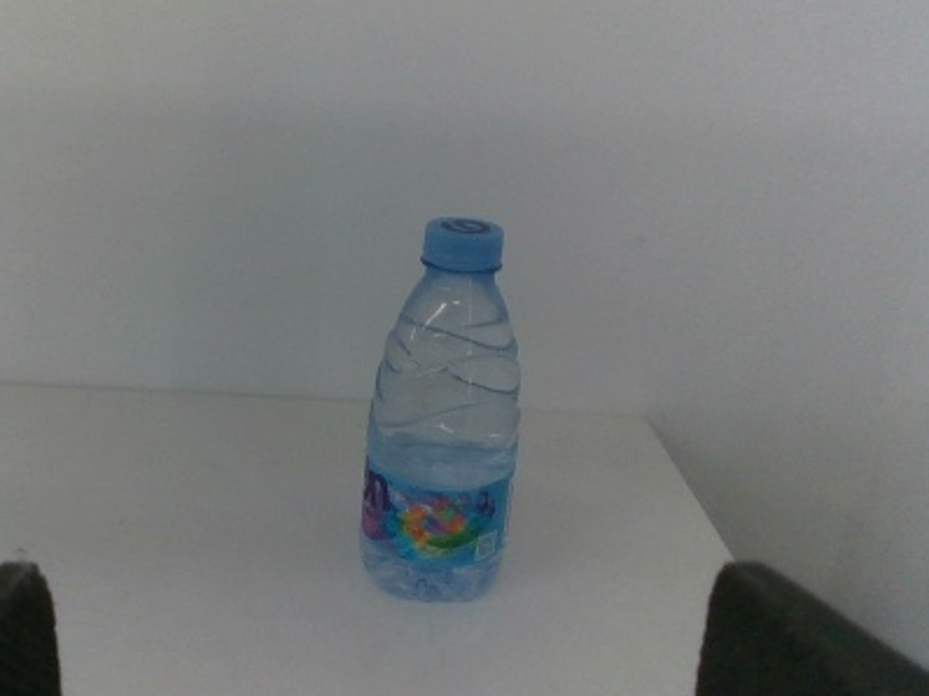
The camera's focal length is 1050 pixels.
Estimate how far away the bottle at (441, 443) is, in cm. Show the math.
Actual span ≈ 16.4 cm
Opposite edges: (430, 598), (459, 220)
Span in pixels = sqrt((459 - 430)^2 + (598 - 220)^2) = 379 px
Distance from the camera = focal length * actual span / span in pixels = 1050 * 16.4 / 379 = 45.4 cm
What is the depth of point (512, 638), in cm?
45.9
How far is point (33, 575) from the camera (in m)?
0.112
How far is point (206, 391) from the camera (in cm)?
66.5
